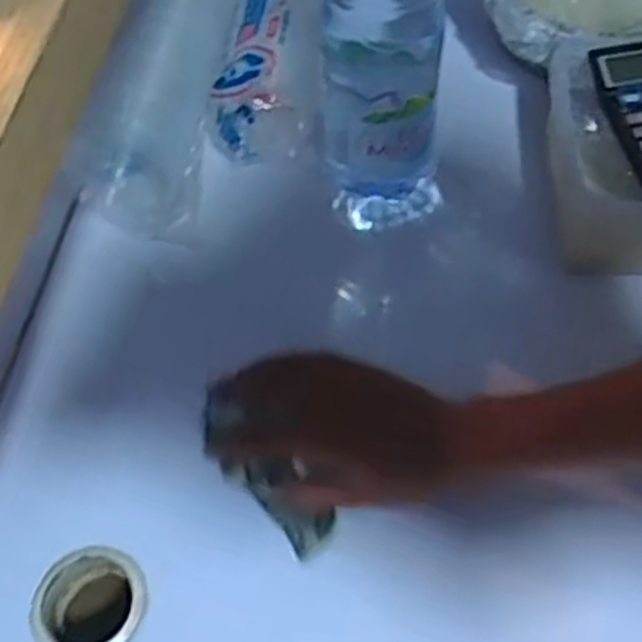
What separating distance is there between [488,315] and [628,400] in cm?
21.5

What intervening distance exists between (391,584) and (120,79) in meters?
0.392

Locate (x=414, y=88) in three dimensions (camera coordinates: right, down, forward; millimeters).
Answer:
(71, -174, 647)

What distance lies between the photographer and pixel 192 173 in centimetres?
68.7

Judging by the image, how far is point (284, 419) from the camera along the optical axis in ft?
1.866

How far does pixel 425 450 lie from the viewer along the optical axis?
1.799 ft

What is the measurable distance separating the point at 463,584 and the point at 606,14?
458 mm

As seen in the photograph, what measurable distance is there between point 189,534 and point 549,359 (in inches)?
11.79

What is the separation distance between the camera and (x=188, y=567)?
570 millimetres

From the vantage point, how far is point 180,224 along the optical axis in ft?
2.292

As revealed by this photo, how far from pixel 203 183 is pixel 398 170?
15.7 cm

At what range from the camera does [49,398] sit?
0.647 meters

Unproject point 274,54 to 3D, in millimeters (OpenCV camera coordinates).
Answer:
(-34, -205, 669)

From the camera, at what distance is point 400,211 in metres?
0.695

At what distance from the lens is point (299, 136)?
0.689 meters

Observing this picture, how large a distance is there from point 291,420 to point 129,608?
0.147 m

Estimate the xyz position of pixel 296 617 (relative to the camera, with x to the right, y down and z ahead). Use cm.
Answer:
(-1.3, 18.0, 56.0)

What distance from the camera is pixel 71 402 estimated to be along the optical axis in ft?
2.143
